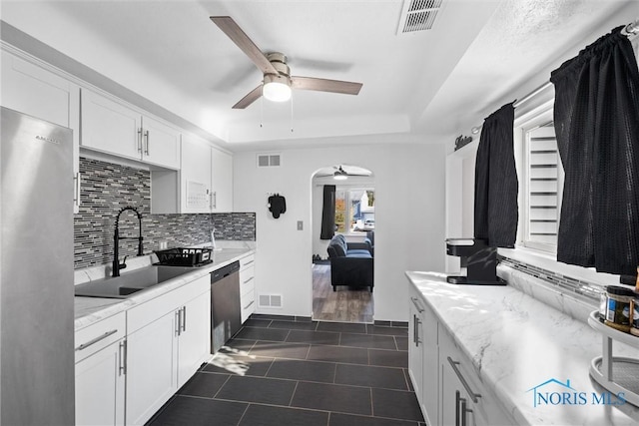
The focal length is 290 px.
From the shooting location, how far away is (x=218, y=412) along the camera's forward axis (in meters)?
2.12

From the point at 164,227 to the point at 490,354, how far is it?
10.2ft

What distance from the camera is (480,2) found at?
1.32m

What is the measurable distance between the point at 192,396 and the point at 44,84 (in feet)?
7.58

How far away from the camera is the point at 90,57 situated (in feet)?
5.67

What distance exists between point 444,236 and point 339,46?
263cm

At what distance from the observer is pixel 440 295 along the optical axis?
185cm

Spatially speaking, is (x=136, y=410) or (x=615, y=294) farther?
(x=136, y=410)

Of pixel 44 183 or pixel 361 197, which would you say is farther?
pixel 361 197

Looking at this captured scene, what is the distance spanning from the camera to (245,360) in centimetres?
284

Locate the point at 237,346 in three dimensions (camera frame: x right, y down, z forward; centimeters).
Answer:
(-88, 143, 313)

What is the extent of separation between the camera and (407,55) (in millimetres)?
1977

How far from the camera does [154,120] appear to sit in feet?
8.18

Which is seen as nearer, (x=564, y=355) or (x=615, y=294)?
(x=615, y=294)

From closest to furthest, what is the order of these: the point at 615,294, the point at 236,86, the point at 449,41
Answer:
the point at 615,294, the point at 449,41, the point at 236,86

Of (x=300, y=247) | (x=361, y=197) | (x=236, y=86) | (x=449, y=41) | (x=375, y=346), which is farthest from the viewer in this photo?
(x=361, y=197)

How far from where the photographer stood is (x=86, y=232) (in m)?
2.20

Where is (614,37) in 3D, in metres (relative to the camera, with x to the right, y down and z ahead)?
(1.12, -0.67, 1.12)

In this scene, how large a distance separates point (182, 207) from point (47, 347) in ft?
6.19

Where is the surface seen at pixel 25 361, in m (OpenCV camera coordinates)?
(-1.05, 0.53, 1.05)

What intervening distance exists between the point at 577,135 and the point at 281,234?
3.25 meters

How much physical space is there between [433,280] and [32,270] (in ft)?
7.37

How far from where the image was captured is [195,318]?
2.54 meters
